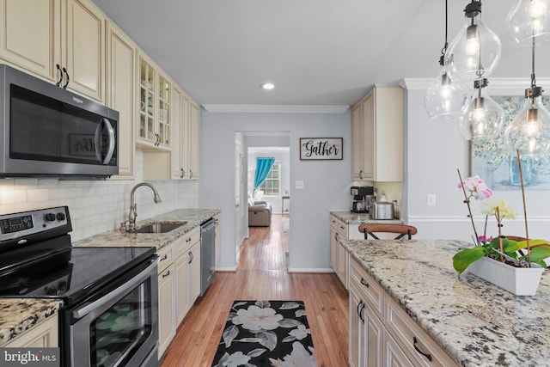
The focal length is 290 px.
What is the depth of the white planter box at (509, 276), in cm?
108.5
